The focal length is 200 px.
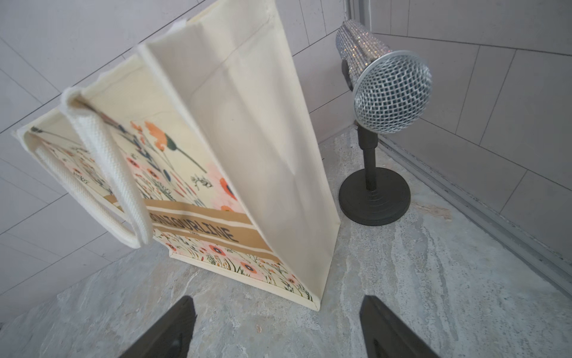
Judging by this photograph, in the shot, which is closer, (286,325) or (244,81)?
(244,81)

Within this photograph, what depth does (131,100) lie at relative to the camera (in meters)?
0.121

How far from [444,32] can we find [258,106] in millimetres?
294

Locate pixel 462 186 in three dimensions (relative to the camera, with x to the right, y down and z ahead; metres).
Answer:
(0.308, -0.002, 0.334)

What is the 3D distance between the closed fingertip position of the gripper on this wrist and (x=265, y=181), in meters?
0.090

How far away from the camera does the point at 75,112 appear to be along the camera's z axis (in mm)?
129

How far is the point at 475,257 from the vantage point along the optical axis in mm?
256

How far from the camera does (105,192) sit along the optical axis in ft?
0.948

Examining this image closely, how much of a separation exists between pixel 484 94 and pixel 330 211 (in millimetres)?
236

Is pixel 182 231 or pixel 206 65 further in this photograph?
pixel 182 231

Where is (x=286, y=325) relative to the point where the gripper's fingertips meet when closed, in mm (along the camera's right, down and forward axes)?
(11, 134, 193)

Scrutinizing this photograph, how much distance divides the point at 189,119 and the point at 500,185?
0.395 meters

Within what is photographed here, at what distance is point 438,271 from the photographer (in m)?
0.262

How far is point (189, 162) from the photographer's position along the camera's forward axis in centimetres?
15.3

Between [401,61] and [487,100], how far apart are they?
21.6cm

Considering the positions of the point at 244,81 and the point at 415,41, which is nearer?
the point at 244,81

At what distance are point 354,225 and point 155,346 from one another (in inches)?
12.95

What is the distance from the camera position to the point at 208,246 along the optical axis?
30.9cm

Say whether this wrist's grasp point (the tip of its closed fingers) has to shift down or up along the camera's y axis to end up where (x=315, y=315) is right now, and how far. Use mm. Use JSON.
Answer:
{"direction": "down", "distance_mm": 116}

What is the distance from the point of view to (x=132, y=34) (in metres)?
0.329

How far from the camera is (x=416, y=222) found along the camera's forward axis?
31.0cm

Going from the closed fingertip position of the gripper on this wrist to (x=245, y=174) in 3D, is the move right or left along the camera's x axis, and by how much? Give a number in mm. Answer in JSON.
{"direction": "left", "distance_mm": 24}

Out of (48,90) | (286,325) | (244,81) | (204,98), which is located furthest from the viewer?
(48,90)

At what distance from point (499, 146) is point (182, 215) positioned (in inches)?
16.43

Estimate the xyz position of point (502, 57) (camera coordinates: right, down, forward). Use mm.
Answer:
(250, -135, 223)

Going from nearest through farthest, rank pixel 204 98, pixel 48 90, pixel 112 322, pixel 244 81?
pixel 204 98 → pixel 244 81 → pixel 48 90 → pixel 112 322

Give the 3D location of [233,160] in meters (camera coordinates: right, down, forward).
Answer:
(-0.030, -0.017, 0.133)
